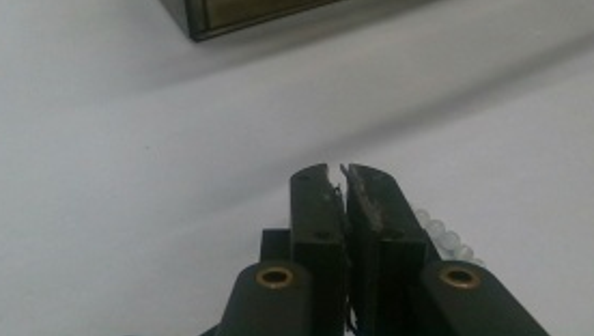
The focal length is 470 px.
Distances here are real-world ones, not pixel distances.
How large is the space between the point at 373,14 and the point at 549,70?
0.088m

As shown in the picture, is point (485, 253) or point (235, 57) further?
point (235, 57)

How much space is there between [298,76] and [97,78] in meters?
0.086

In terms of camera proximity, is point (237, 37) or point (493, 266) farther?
point (237, 37)

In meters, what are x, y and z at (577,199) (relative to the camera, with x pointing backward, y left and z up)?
(-0.166, -0.100, -0.011)

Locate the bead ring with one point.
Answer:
(444, 235)

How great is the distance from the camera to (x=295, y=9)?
9.40 inches

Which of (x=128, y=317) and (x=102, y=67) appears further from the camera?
(x=102, y=67)

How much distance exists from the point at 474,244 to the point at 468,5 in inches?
6.11

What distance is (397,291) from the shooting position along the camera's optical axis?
0.263 ft

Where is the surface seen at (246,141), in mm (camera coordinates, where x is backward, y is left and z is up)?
(-180, 19, 10)

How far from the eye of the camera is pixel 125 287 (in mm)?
136

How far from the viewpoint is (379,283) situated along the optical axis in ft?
0.262

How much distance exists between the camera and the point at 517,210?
0.531 feet

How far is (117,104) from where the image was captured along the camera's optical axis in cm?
19.1

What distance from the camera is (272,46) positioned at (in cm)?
22.2

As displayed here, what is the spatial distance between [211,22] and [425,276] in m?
0.175

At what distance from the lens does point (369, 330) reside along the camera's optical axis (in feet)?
0.273
